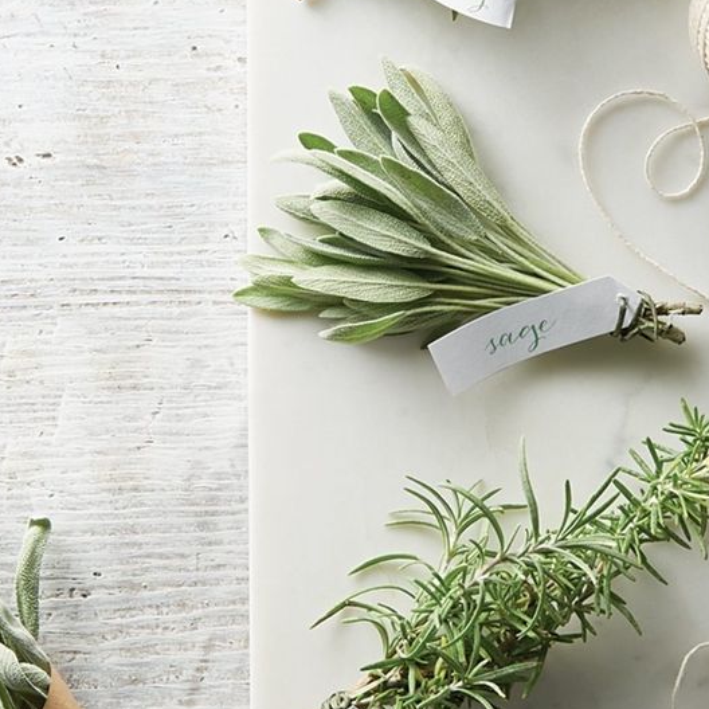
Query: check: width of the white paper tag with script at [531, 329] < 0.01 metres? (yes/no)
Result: No.
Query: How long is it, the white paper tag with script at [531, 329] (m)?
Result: Looks like 0.083 metres.
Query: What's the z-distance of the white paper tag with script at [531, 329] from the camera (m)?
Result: 0.823 metres.
